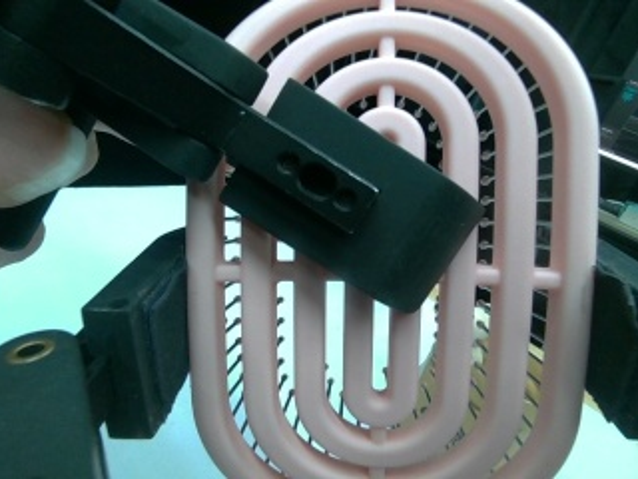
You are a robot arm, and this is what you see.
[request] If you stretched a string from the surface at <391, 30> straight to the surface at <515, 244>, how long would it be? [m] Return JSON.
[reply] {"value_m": 0.044}
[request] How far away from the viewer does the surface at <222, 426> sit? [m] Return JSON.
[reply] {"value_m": 0.078}
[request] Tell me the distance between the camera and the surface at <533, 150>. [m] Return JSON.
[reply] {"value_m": 0.072}
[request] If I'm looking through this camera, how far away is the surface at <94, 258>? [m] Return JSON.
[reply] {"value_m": 0.353}
